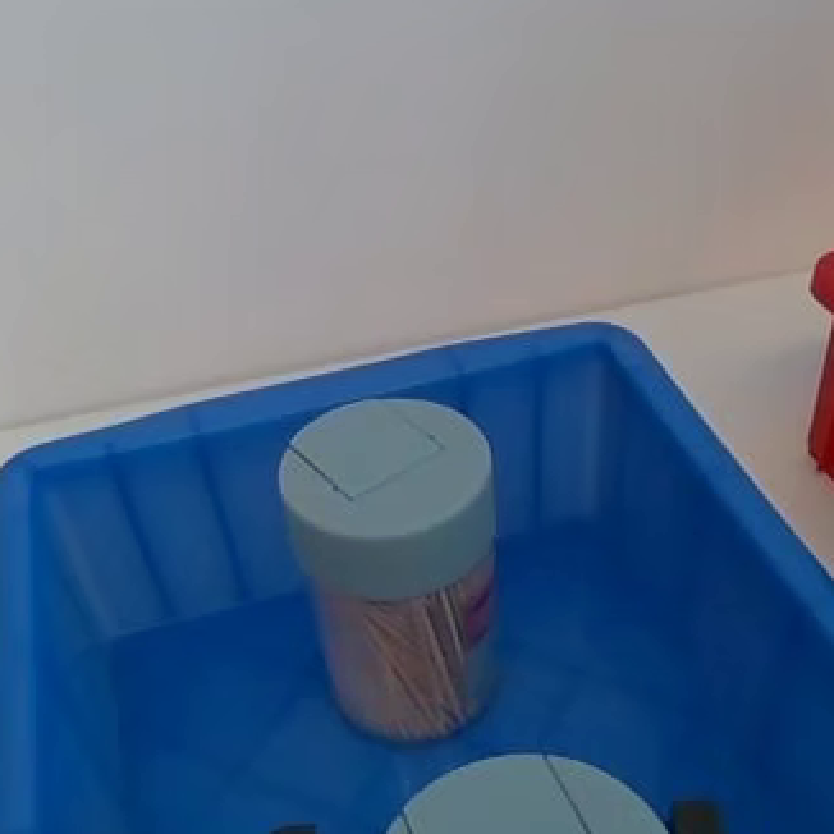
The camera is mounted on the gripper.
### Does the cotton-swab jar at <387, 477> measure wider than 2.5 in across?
nope

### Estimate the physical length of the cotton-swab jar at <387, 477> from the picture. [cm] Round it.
I'd guess 9 cm.

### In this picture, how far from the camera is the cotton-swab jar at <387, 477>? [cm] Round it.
Its depth is about 22 cm.

